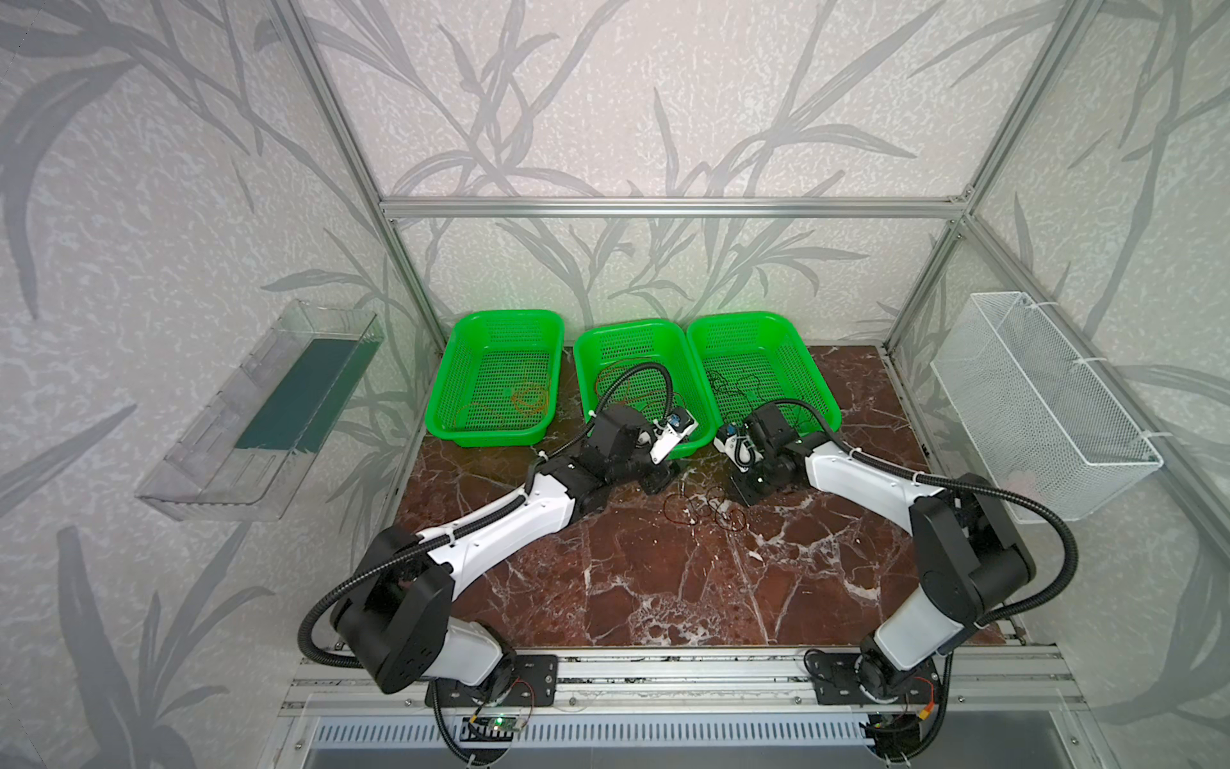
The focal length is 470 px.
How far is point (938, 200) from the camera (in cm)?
97.2
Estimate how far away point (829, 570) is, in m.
0.870
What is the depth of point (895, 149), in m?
0.901
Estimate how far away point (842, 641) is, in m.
0.797
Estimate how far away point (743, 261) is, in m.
1.102
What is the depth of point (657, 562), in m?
0.880
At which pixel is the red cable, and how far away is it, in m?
(597, 382), 1.159 m
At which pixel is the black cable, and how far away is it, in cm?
(728, 383), 114.2 cm
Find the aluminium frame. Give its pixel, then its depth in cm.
(960, 209), 96.5 cm
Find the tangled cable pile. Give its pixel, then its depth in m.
(704, 509), 0.950 m
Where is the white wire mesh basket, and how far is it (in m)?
(1072, 452), 0.615 m
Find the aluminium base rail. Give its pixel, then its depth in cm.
(1056, 679), 77.0 cm
